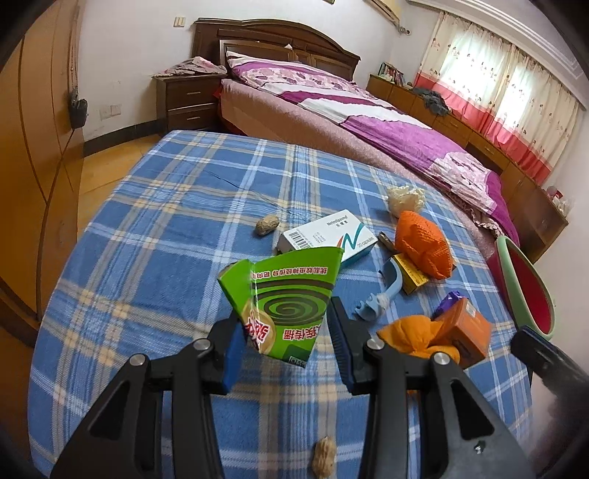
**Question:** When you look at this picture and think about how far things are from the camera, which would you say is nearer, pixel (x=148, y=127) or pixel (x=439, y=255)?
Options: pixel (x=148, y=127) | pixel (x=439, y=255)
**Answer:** pixel (x=439, y=255)

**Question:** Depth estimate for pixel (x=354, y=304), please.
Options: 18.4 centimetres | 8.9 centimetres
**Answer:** 18.4 centimetres

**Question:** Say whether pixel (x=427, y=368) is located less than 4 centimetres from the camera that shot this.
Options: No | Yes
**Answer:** No

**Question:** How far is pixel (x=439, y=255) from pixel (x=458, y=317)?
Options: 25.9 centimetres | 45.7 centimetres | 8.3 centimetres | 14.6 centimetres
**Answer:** 8.3 centimetres

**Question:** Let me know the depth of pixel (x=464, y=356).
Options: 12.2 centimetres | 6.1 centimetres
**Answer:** 12.2 centimetres

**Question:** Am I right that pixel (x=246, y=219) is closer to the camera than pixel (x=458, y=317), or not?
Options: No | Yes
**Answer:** No

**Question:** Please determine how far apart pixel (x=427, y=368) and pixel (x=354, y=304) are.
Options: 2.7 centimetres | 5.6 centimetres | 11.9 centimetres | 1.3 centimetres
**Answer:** 11.9 centimetres

